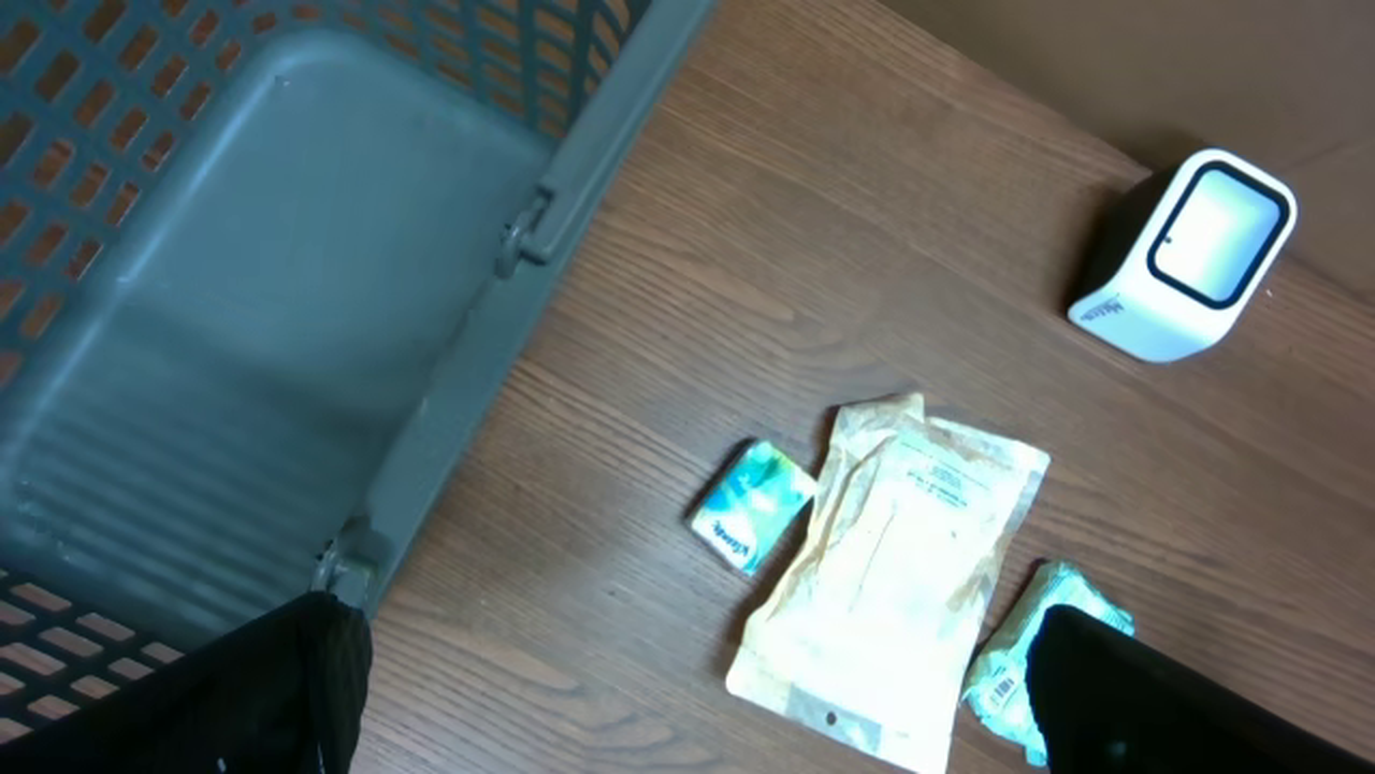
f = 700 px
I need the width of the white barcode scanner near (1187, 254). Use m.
approximately 0.087 metres
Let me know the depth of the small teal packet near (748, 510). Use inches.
approximately 17.2 inches
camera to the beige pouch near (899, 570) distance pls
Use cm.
approximately 44.0 centimetres
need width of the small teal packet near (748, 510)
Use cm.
approximately 7.4 centimetres
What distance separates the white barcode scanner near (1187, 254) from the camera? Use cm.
approximately 46.1 centimetres
